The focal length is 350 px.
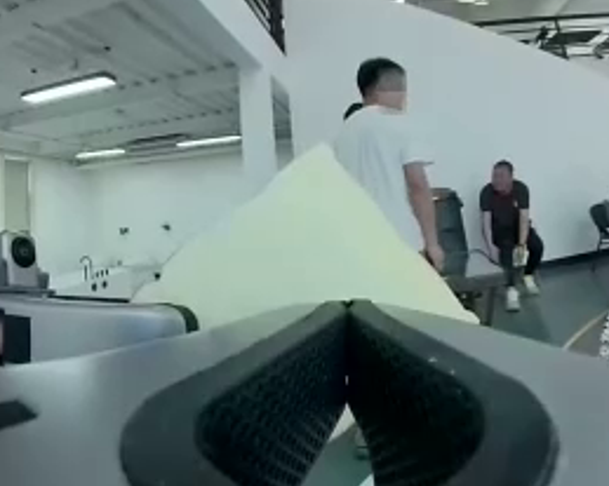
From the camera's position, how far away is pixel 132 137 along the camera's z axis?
211.41 inches

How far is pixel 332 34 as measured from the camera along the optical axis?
3.407 meters

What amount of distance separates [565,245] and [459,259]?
4.681 feet

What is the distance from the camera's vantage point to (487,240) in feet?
10.029

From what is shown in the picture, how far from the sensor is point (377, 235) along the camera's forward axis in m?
0.166

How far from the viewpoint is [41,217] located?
606.4cm

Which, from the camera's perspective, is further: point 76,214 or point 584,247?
point 76,214

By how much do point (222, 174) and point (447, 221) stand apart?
3930 millimetres

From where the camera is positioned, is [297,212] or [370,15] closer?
[297,212]

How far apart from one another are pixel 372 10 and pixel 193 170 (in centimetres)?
384.3

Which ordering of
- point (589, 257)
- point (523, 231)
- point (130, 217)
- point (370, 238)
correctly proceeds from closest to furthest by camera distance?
point (370, 238), point (523, 231), point (589, 257), point (130, 217)

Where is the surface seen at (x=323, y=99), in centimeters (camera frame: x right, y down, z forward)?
(18.1, -147.7, 348.8)

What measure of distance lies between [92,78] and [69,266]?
4.603 meters

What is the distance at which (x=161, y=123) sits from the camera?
5.227m

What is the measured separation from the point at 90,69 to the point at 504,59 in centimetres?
445.5

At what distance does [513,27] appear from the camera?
4.360m

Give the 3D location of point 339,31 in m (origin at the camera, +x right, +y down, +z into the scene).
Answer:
(0.357, -2.281, 3.387)

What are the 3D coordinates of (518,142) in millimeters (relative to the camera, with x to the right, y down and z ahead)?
(2189, -932, 3147)

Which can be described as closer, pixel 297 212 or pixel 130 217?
pixel 297 212

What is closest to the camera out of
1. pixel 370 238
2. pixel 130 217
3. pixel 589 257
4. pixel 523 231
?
pixel 370 238

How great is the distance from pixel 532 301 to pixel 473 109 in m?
1.940

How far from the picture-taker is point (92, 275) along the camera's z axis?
15.344 feet

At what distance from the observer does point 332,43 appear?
3419 mm
